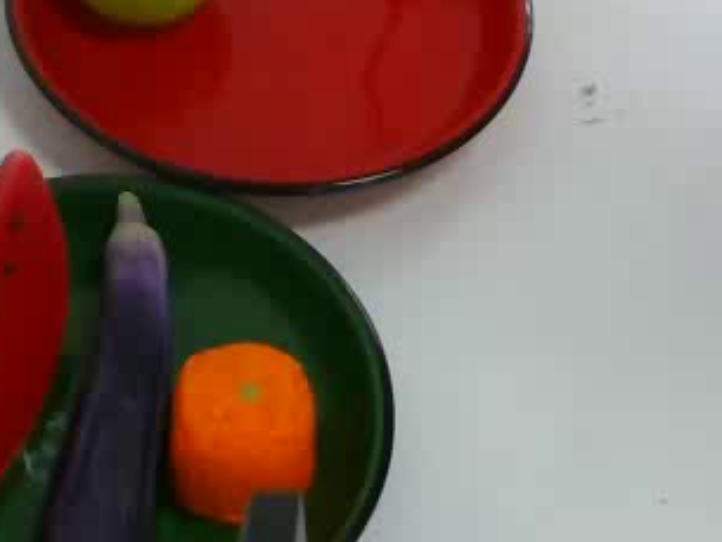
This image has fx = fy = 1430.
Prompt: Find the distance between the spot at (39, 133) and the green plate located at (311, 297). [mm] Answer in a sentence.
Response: The segment joining the spot at (39, 133) and the green plate located at (311, 297) has a length of 155 millimetres.

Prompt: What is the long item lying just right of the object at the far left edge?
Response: A purple eggplant

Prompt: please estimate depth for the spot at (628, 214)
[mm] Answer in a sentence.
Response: The camera is separated from the spot at (628, 214) by 659 millimetres.

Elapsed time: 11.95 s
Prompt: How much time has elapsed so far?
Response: So far, 11.95 seconds have elapsed.

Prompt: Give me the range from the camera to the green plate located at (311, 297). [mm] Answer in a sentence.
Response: In this image, the depth of the green plate located at (311, 297) is roughly 594 millimetres.

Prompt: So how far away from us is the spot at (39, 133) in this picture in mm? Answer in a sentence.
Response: The range from the camera to the spot at (39, 133) is 652 millimetres.

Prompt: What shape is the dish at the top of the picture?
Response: It is rounded, with a curved rim that is partly cut off by the top of the frame.

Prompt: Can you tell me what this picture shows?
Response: Two round dishes, one red and one green, sit on a white surface holding what look like toy or real fruits and vegetables, including an eggplant and an orange item.

